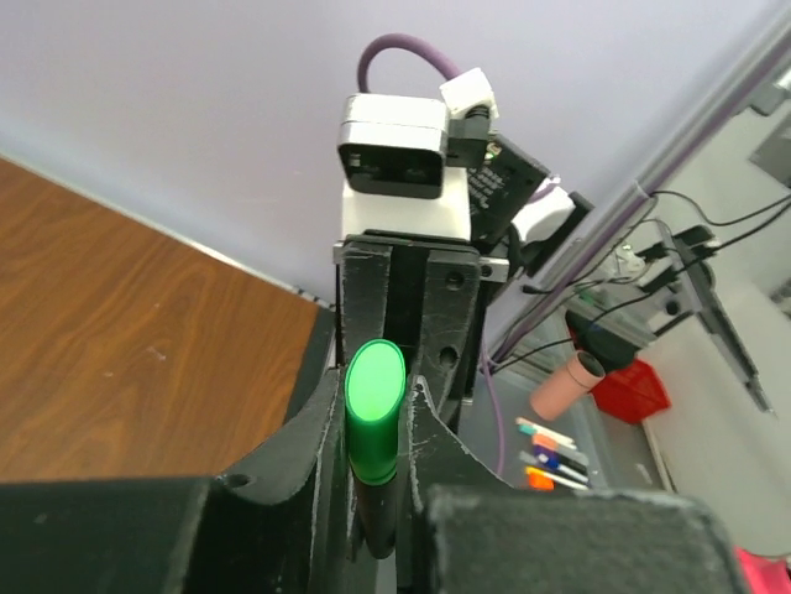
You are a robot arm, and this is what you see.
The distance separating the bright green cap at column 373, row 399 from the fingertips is 0.030 m.
